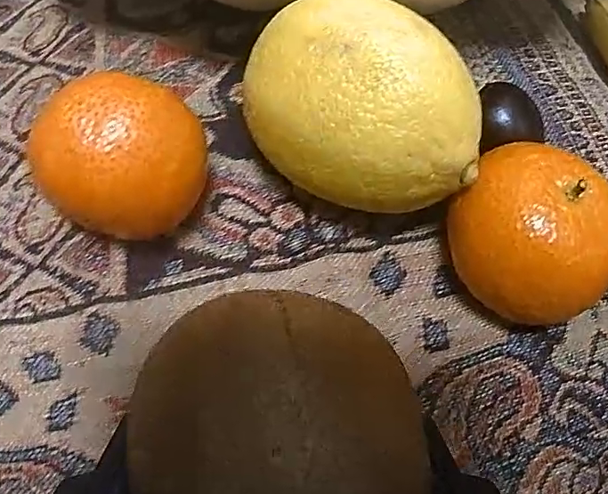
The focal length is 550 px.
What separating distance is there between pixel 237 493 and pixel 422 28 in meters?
0.107

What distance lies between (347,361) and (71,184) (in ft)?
0.242

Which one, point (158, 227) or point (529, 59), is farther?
point (529, 59)

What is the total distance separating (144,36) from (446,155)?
0.121 m

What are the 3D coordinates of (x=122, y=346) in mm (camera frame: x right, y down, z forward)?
(-45, 25, 130)

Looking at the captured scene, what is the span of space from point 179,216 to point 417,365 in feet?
0.229

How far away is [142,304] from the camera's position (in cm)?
13.6

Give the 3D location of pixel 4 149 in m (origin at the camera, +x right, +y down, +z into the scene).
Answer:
(-0.096, -0.033, 0.156)

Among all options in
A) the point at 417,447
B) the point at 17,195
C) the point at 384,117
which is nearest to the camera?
the point at 417,447

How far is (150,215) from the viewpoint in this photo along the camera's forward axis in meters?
0.125

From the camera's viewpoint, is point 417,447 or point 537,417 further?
point 537,417

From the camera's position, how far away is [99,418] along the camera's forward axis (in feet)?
0.398

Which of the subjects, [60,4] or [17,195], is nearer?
[17,195]

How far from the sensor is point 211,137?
0.162 m

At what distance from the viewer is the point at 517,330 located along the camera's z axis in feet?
0.456

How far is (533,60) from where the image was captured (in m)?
0.188

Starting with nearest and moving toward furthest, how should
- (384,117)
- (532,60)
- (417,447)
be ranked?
1. (417,447)
2. (384,117)
3. (532,60)

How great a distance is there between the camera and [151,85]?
0.125m

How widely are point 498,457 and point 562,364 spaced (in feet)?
0.106

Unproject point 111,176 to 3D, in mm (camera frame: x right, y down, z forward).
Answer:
(-43, -16, 117)

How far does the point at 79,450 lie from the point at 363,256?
0.089m

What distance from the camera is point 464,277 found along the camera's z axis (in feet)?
0.433

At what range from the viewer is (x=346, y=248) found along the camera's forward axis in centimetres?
14.7
